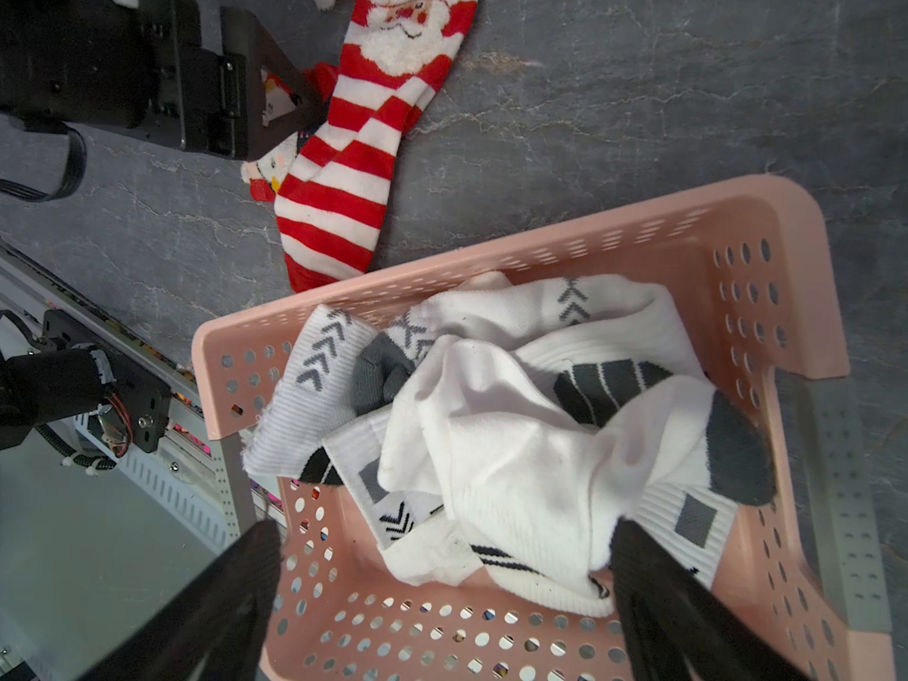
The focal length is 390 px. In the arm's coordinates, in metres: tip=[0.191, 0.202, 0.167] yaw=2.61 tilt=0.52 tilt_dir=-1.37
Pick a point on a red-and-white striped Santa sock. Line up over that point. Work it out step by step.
Red-and-white striped Santa sock: at (358, 165)
Spot straight below the gripper: (507, 435)
Offset right in the picture ≈ -0.111 m
Offset up in the picture ≈ 0.133 m
Picture right, in the arm's axes = (cos(yaw), sin(yaw)) = (cos(2.61), sin(2.61)) = (-0.862, 0.507)
Picture up, in the arm's axes = (-sin(yaw), cos(yaw)) = (-0.507, -0.862)
Move = offset right × picture right + offset up × picture up = -0.111 × (-0.862, 0.507) + 0.133 × (-0.507, -0.862) = (0.028, -0.171) m
Goal = tip + move = (0.191, 0.202) + (0.028, -0.171) = (0.219, 0.031) m
Length of the move = √(0.028² + (-0.171)²) = 0.173 m
Lined up to begin with (within 0.02 m)? 0.173 ≥ 0.02, so no
